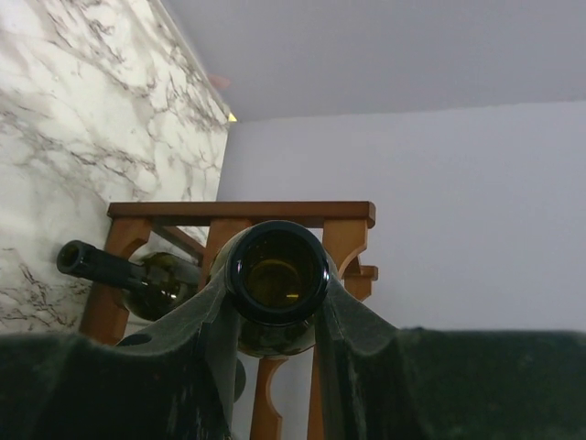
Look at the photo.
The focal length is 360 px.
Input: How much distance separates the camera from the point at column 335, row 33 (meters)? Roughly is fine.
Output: 0.50 meters
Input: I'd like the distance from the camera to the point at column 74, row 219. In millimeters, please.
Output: 330 millimeters
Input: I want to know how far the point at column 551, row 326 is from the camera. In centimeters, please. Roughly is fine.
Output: 48 centimeters
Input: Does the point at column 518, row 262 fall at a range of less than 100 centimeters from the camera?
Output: yes
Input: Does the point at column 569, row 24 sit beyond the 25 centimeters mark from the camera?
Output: yes
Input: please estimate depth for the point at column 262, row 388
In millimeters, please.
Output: 464 millimeters
